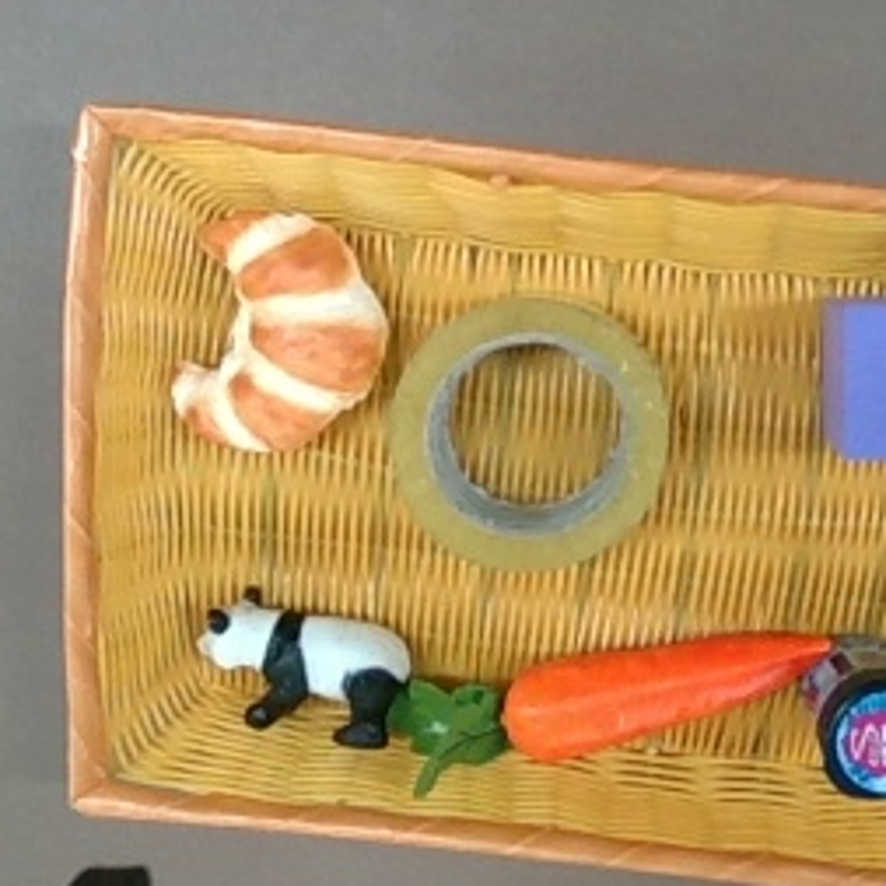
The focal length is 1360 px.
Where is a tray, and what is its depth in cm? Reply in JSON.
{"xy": [726, 555], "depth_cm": 59.6}
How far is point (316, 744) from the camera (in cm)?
58.1
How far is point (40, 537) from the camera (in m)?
0.600
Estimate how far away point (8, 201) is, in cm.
57.8
